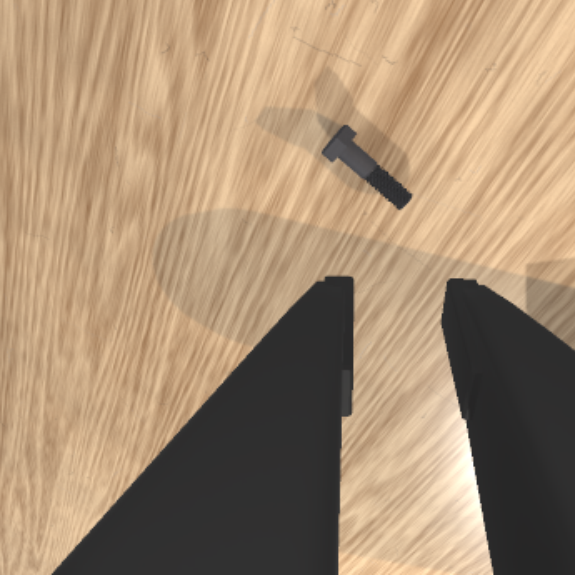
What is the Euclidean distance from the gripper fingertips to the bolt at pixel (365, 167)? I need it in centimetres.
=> 8.5 centimetres
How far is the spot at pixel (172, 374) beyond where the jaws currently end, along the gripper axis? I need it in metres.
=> 0.110 metres
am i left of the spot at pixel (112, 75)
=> Nope
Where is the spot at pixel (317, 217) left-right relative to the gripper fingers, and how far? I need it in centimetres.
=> Left by 2.3 centimetres
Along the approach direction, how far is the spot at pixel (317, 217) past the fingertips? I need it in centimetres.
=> 9.8 centimetres
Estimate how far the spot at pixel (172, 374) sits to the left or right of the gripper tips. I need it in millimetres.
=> Left by 103 millimetres
